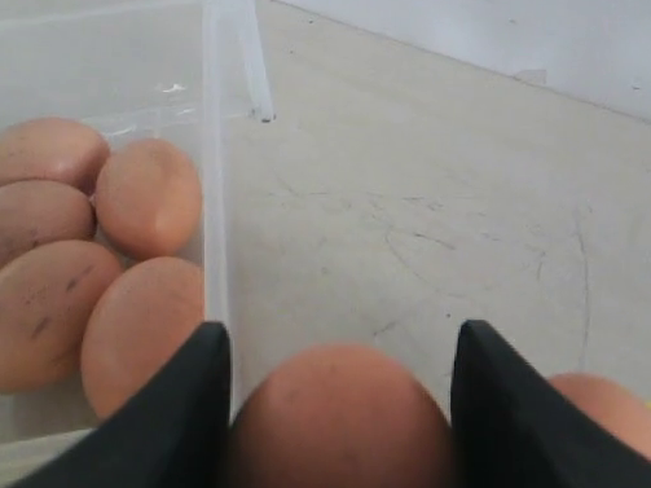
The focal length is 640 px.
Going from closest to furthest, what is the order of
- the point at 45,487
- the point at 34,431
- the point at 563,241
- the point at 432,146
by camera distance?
1. the point at 45,487
2. the point at 34,431
3. the point at 563,241
4. the point at 432,146

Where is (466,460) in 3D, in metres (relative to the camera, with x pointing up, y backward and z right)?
(-0.037, -0.111, 0.024)

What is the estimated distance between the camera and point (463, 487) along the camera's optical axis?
0.10m

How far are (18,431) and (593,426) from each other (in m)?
0.20

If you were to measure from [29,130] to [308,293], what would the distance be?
14.0 cm

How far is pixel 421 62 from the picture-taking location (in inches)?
15.30

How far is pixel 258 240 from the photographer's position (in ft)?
0.94

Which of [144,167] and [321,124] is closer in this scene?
[144,167]

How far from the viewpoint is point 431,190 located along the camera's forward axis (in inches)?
11.80

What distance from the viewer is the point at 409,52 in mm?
401

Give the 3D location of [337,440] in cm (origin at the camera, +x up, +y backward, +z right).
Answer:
(-2.6, -8.7, 0.2)

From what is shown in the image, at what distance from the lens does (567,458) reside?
0.252 feet

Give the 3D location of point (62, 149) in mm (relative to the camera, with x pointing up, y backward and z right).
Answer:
(40, -275, -112)

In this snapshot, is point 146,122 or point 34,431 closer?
point 34,431

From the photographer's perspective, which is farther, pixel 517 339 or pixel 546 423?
pixel 517 339

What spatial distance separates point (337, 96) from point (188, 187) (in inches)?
5.68

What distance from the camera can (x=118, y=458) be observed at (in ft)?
0.25

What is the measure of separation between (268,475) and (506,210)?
221 millimetres

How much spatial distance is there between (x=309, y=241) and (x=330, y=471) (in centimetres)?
20.0

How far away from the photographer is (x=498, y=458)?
3.77 inches

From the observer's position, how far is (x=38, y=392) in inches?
9.39

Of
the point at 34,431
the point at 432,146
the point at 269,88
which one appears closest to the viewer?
the point at 34,431

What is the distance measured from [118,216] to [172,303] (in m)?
0.07
